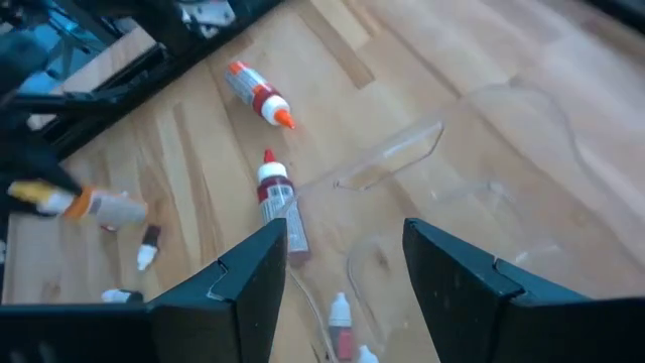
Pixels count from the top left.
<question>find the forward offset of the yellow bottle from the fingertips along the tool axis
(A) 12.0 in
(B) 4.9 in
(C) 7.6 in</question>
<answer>C</answer>
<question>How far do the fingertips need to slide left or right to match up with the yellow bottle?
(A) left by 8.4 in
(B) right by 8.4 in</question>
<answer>A</answer>
